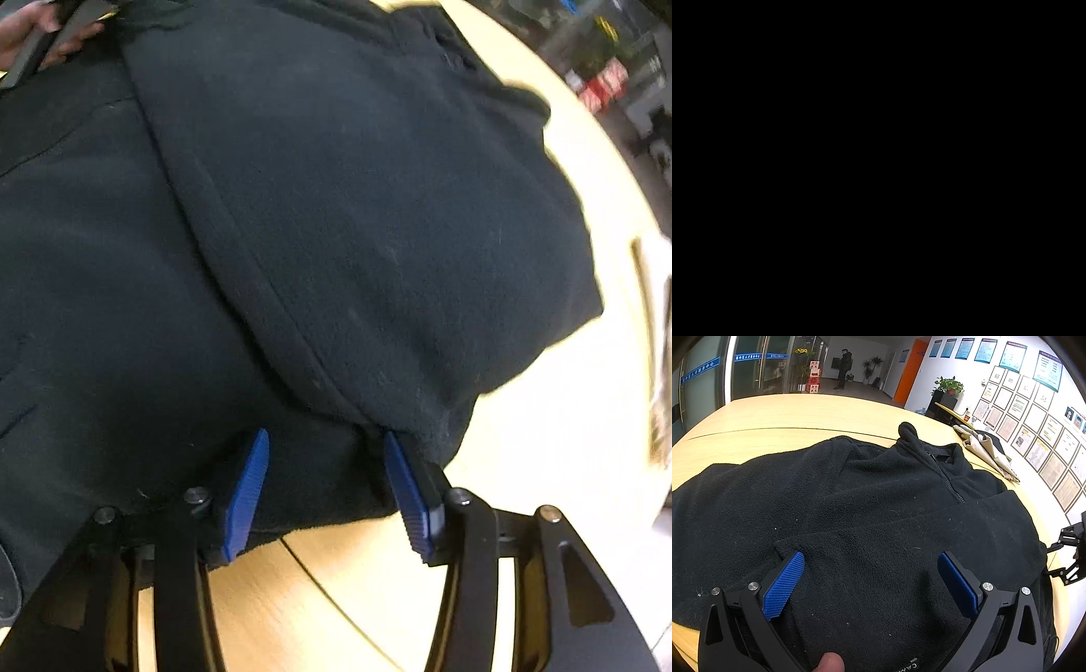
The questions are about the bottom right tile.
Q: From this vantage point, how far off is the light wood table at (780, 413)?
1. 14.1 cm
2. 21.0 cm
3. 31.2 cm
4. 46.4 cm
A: 3
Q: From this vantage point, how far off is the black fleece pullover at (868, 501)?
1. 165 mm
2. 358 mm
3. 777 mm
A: 1
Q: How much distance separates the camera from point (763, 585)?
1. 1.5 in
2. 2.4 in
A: 2
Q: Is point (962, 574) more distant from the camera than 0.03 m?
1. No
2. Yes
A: 2
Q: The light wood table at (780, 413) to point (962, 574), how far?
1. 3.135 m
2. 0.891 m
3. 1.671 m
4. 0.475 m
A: 4
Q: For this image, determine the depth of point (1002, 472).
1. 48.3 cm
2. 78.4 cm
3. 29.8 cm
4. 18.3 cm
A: 1
